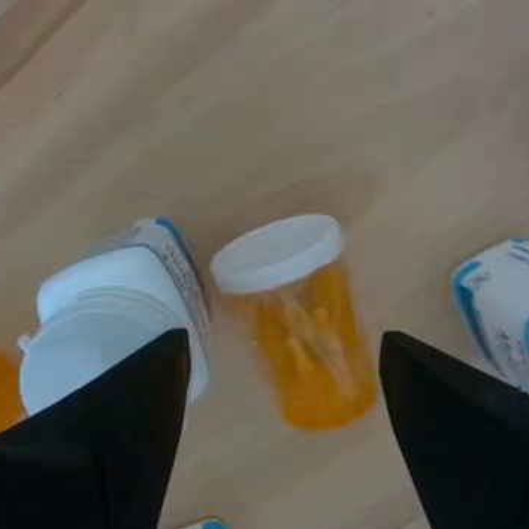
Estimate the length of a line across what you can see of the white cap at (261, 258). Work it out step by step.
Real size: about 4.4 cm
Endpoints: (214, 276), (340, 230)
Apparent size = sqrt((340 - 214)^2 + (276 - 230)^2) = 134 px
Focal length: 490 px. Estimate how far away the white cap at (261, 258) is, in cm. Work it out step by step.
Distance from the camera = focal length * real size / apparent size = 490 * 4.4 / 134 = 16.1 cm
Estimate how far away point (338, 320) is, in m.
0.158
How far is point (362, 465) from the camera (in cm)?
21.9
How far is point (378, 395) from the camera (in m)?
0.208
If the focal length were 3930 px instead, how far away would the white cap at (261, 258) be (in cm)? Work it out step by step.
Distance from the camera = focal length * real size / apparent size = 3930 * 4.4 / 134 = 129.0 cm
